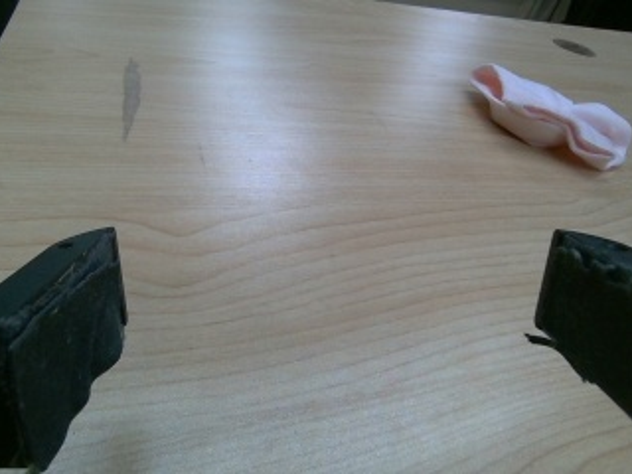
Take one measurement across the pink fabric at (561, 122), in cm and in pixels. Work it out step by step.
True size: about 10.5 cm
Edges: (480, 92), (626, 146)
Apparent size = sqrt((626 - 480)^2 + (146 - 92)^2) = 156 px
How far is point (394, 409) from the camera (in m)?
0.129
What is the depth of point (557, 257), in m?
0.081
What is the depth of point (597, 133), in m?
0.276
